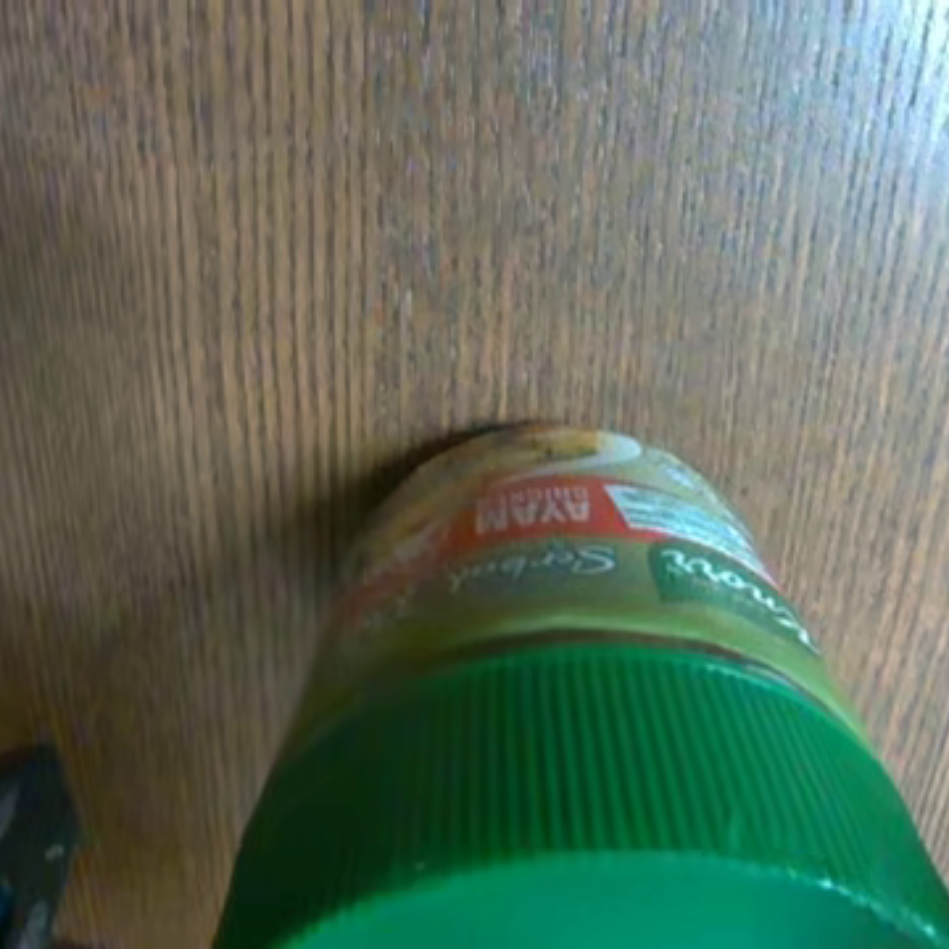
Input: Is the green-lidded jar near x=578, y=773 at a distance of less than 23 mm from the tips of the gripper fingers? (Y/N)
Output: N
